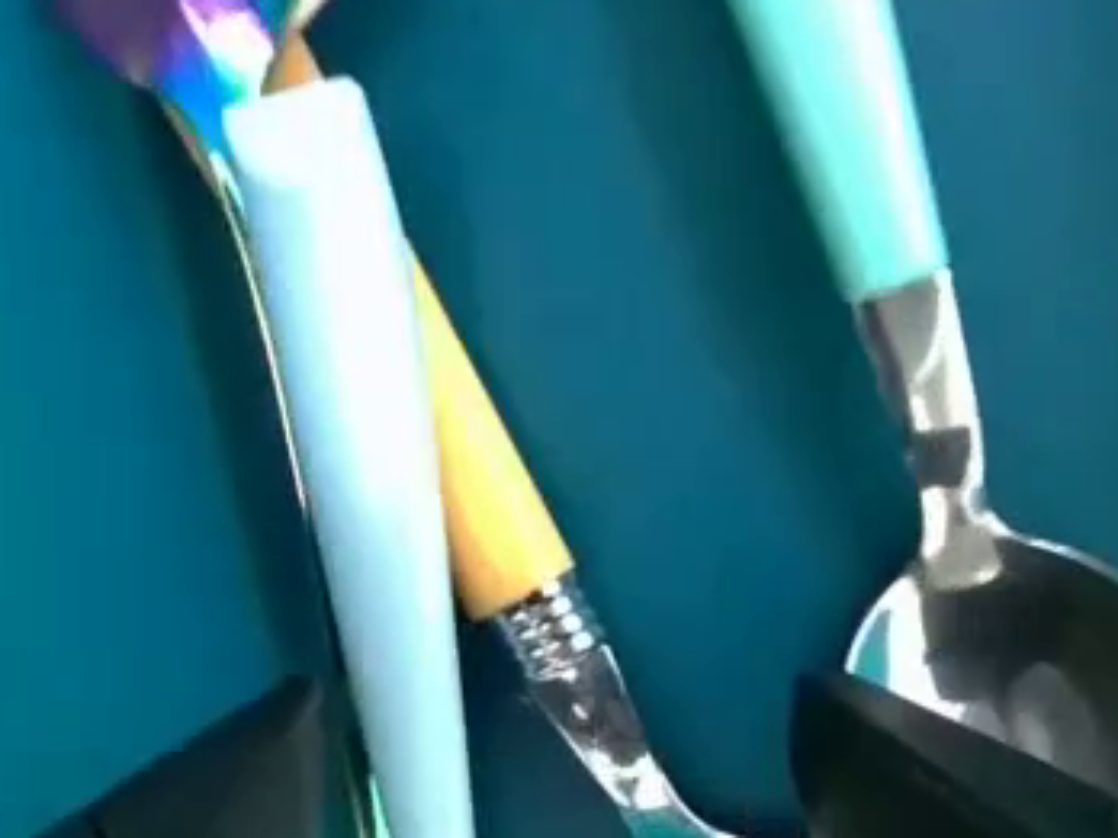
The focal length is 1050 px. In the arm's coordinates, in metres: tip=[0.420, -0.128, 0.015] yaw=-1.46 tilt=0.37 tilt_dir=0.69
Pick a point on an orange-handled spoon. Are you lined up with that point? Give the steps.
Orange-handled spoon: at (499, 544)
Spot straight below the gripper: (598, 713)
Gap right in the picture ≈ -0.010 m
Gap up in the picture ≈ 0.019 m
Picture right, in the arm's axes = (cos(yaw), sin(yaw)) = (cos(-1.46), sin(-1.46)) = (0.111, -0.994)
Picture up, in the arm's axes = (-sin(yaw), cos(yaw)) = (0.994, 0.111)
Move = gap right × picture right + gap up × picture up = -0.010 × (0.111, -0.994) + 0.019 × (0.994, 0.111) = (0.018, 0.012) m
Target = tip + move = (0.420, -0.128) + (0.018, 0.012) = (0.438, -0.116) m
Length of the move = √(0.018² + 0.012²) = 0.022 m
Lined up (within 0.02 m)? 0.022 ≥ 0.02, so no
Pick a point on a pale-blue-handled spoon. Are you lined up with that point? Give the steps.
Pale-blue-handled spoon: at (358, 592)
Spot straight below the gripper: (598, 713)
Gap right in the picture ≈ -0.024 m
Gap up in the picture ≈ 0.015 m
Picture right, in the arm's axes = (cos(yaw), sin(yaw)) = (cos(-1.46), sin(-1.46)) = (0.111, -0.994)
Picture up, in the arm's axes = (-sin(yaw), cos(yaw)) = (0.994, 0.111)
Move = gap right × picture right + gap up × picture up = -0.024 × (0.111, -0.994) + 0.015 × (0.994, 0.111) = (0.012, 0.026) m
Target = tip + move = (0.420, -0.128) + (0.012, 0.026) = (0.432, -0.102) m
Length of the move = √(0.012² + 0.026²) = 0.029 m
Lined up (within 0.02 m)? 0.029 ≥ 0.02, so no
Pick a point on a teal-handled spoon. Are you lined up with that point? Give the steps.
Teal-handled spoon: at (917, 335)
Spot straight below the gripper: (598, 713)
Gap right in the picture ≈ 0.033 m
Gap up in the picture ≈ 0.042 m
Picture right, in the arm's axes = (cos(yaw), sin(yaw)) = (cos(-1.46), sin(-1.46)) = (0.111, -0.994)
Picture up, in the arm's axes = (-sin(yaw), cos(yaw)) = (0.994, 0.111)
Move = gap right × picture right + gap up × picture up = 0.033 × (0.111, -0.994) + 0.042 × (0.994, 0.111) = (0.045, -0.028) m
Target = tip + move = (0.420, -0.128) + (0.045, -0.028) = (0.465, -0.156) m
Length of the move = √(0.045² + (-0.028)²) = 0.053 m
Lined up (within 0.02 m)? 0.053 ≥ 0.02, so no
